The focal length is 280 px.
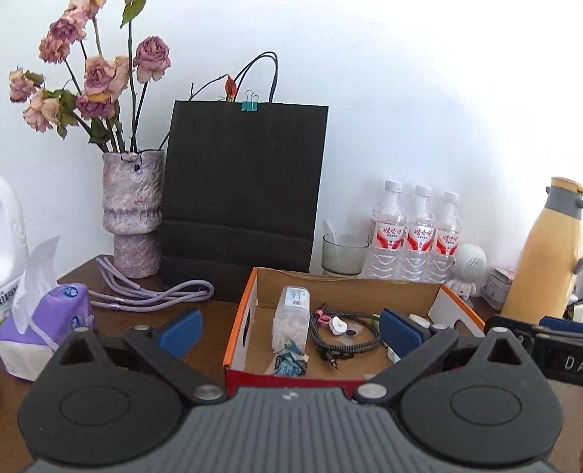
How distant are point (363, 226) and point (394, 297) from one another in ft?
0.523

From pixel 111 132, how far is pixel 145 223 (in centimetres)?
17.8

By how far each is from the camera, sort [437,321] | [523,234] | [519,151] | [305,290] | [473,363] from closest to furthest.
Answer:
[473,363], [305,290], [437,321], [519,151], [523,234]

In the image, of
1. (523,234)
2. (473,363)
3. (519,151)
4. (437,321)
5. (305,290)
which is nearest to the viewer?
(473,363)

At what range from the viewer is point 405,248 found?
496mm

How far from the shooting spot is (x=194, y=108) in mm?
397

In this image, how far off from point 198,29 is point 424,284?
0.666 metres

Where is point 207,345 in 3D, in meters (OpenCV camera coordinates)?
(-0.113, 0.145, 0.341)

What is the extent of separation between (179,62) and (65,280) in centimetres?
49.9

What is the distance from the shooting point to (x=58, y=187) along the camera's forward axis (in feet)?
1.730

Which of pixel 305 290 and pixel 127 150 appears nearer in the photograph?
pixel 305 290

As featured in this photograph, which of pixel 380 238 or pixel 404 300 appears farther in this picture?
pixel 380 238

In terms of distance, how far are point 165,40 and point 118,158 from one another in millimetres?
295

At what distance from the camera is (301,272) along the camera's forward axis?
1.458 feet

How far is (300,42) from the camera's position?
1.467ft

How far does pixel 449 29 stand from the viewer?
0.409 m

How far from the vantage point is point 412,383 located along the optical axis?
2.43 inches

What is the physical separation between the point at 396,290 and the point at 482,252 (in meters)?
0.229

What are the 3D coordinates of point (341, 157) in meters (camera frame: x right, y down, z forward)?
(0.094, -0.149, 0.507)

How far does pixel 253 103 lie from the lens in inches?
15.61

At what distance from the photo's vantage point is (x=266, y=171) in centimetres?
41.1

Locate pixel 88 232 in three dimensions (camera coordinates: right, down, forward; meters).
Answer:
(-0.497, -0.014, 0.553)
